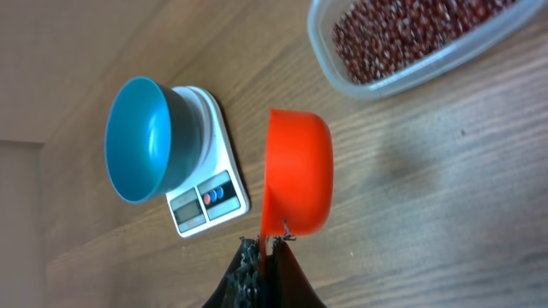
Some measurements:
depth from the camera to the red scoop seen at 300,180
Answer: 10.3 cm
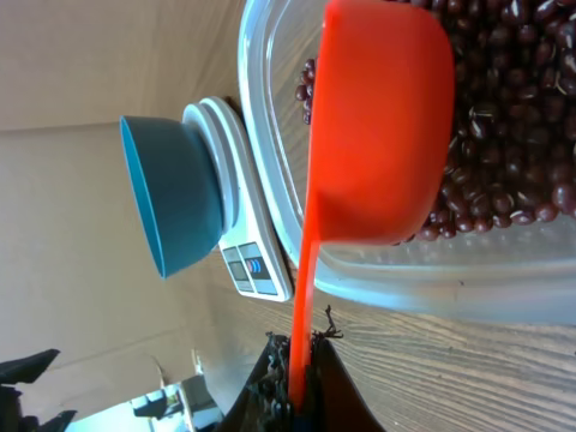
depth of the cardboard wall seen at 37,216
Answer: 102.5 cm
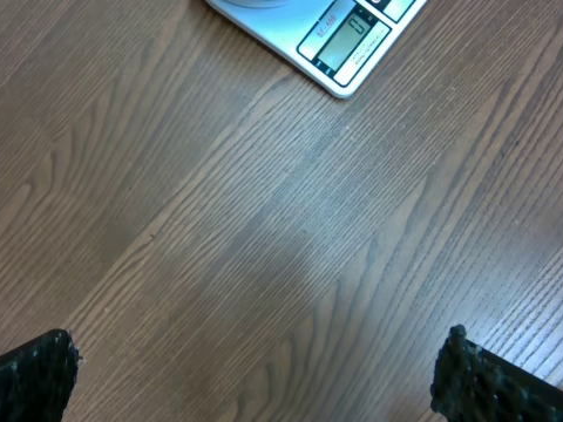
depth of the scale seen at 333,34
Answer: 33.4 cm
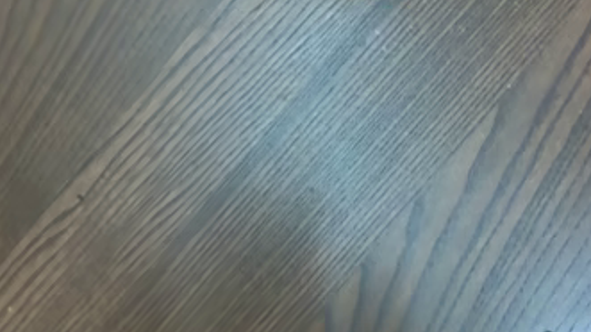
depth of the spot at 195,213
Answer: 33.9 cm
